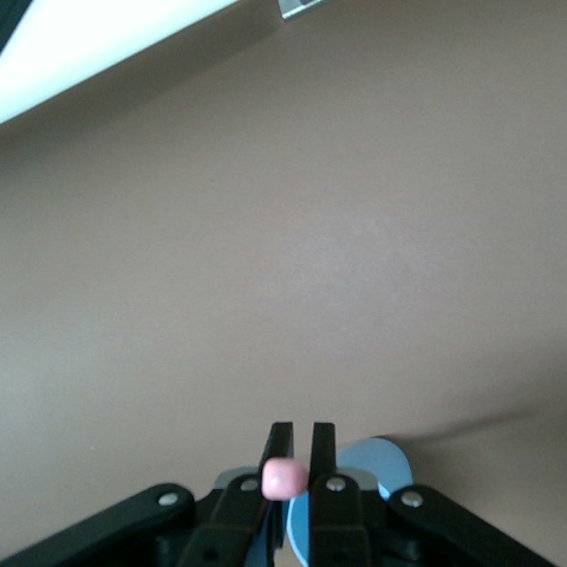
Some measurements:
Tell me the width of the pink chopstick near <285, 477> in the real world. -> Approx. 0.5 inches
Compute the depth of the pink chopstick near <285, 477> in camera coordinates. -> Approx. 4.6 inches
